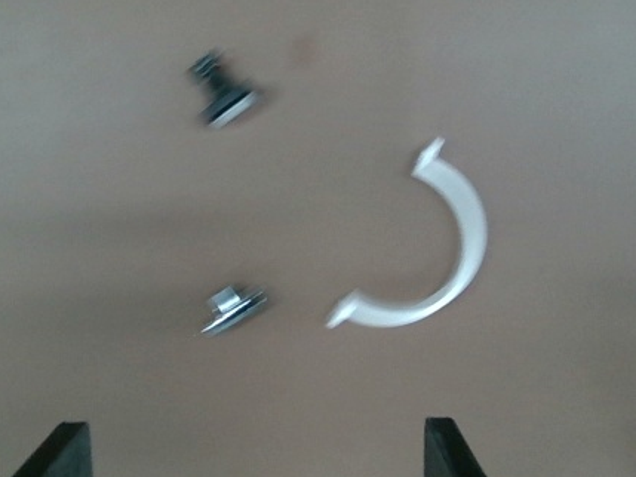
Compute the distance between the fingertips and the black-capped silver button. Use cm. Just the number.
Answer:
42.0
